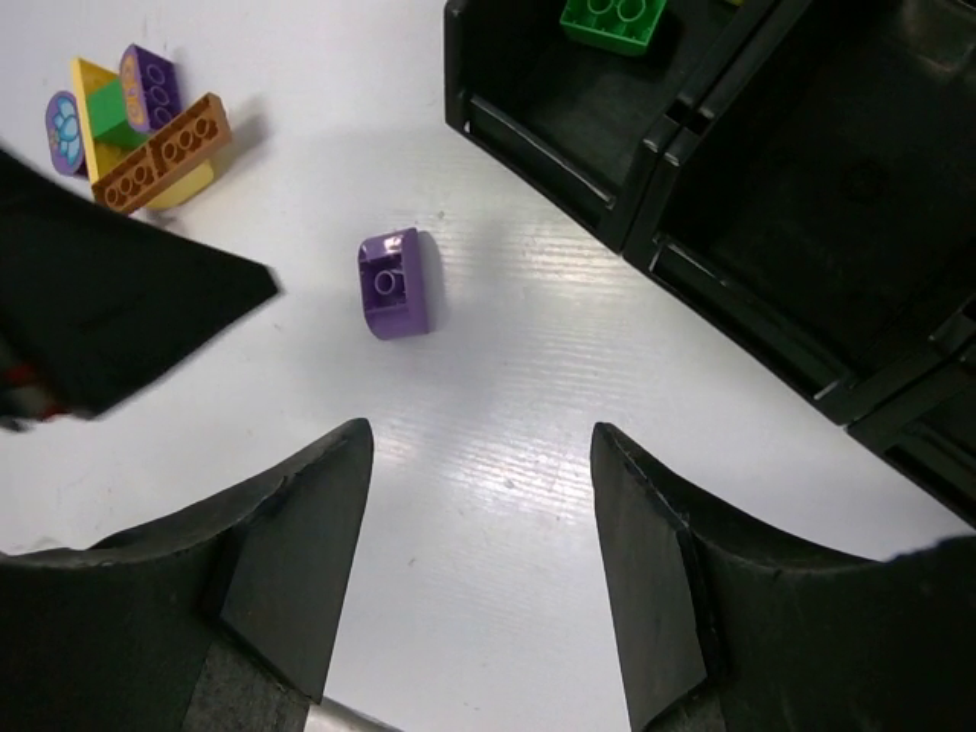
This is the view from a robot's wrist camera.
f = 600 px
[request] What is the lateral distance, with direction, from the gripper tips to the purple lego at (391, 270), in mm? Use signs: + is right.
[reply] -59
[request] What is the lateral distance, with direction, from the gripper tips to the green lego at (618, 26), in mm? Count right as positive.
[reply] +61
[request] Along the approach axis only, how far from the fingertips to the purple lego at (391, 270), in mm?
[reply] 182
[request] What distance separates the green lego at (618, 26) from the camera, in mm?
[reply] 290
